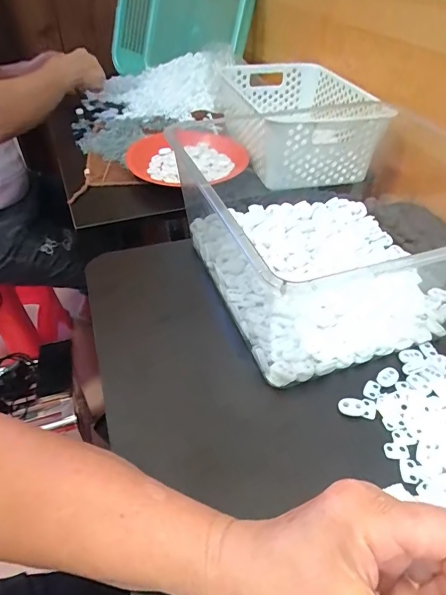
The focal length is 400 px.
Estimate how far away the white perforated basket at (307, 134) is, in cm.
71.2
